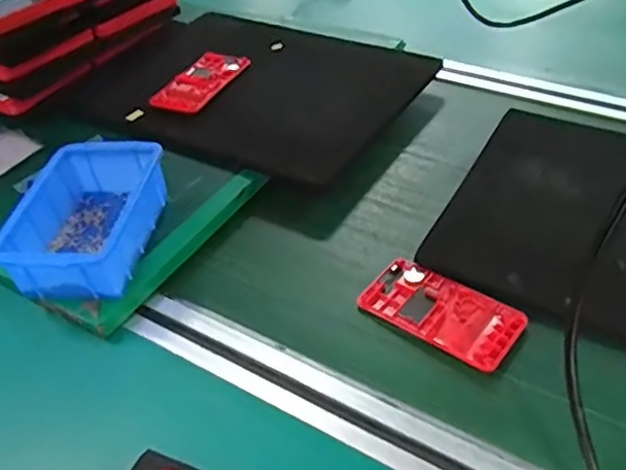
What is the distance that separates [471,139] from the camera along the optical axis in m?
0.656

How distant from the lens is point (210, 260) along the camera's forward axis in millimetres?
568

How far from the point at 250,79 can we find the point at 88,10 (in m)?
0.201

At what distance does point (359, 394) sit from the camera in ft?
1.506

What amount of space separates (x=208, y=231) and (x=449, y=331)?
0.237 metres

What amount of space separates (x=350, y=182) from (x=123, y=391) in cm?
27.8

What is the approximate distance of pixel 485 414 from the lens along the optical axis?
1.436 ft

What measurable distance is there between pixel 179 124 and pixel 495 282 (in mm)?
375

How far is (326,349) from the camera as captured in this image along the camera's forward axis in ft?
1.617

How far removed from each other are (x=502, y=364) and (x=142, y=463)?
0.838ft

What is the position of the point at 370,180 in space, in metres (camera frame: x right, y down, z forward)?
(0.056, -0.053, 0.633)

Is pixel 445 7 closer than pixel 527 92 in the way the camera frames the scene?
No

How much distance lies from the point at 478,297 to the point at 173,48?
0.506m

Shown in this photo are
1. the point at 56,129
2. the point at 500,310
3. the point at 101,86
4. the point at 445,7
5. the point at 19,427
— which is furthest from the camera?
the point at 445,7

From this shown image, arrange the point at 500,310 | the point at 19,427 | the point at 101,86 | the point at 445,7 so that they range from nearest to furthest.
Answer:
the point at 500,310 → the point at 19,427 → the point at 101,86 → the point at 445,7

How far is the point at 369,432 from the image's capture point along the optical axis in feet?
1.427

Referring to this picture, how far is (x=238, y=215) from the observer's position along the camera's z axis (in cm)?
60.1

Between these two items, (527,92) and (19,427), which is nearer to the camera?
(19,427)

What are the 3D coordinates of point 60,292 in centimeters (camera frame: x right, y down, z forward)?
(-20.0, 4.5, 51.9)

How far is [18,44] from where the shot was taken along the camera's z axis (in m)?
0.722

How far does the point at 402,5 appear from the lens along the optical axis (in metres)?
1.260

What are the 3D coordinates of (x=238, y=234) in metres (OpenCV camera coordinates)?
(-0.068, 0.000, 0.590)

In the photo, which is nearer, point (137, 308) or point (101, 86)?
point (137, 308)
